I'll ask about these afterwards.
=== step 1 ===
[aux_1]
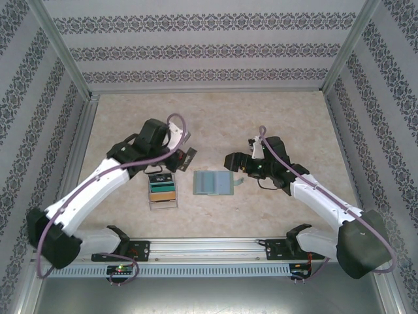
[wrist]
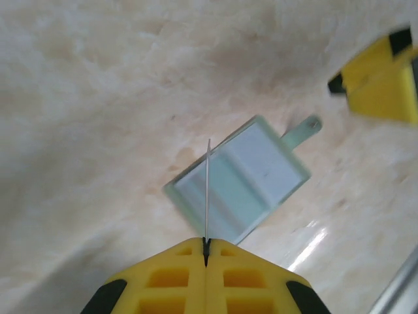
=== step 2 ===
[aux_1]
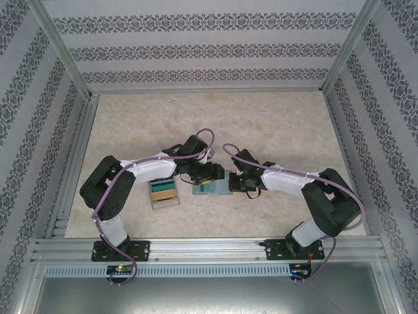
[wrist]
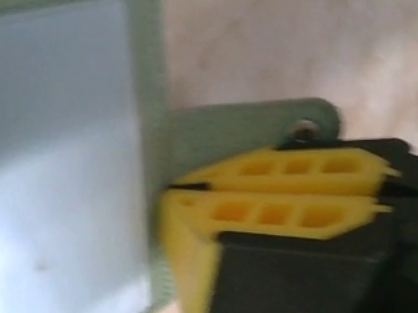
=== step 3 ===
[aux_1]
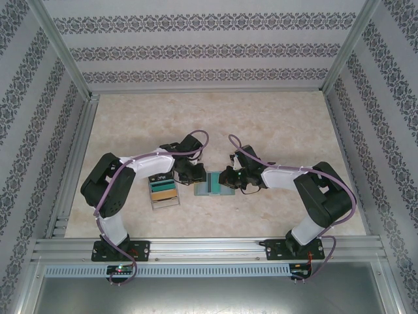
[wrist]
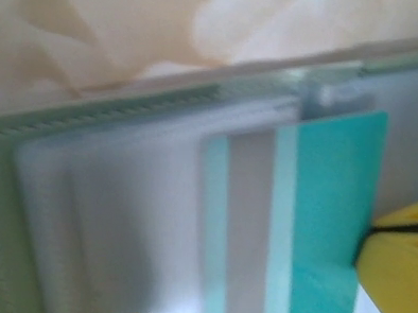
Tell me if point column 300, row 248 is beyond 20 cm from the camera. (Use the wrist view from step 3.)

Nope

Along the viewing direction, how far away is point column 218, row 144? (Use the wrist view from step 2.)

17.0 cm

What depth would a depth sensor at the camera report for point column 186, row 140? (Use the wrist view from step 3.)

9.4 cm

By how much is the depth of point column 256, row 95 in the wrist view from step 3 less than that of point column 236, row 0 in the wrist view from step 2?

6.8 cm

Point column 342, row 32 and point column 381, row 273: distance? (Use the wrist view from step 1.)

35.8 cm

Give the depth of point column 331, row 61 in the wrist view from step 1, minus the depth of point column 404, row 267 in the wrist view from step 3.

27.9 cm

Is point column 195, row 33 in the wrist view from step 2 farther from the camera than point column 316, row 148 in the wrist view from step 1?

Nope

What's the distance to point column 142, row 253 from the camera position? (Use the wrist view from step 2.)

15.7 cm

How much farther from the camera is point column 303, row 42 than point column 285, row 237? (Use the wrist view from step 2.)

8.4 cm

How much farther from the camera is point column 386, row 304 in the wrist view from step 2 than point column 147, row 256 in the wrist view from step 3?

2.7 cm

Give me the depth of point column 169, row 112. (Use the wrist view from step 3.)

9.3 cm

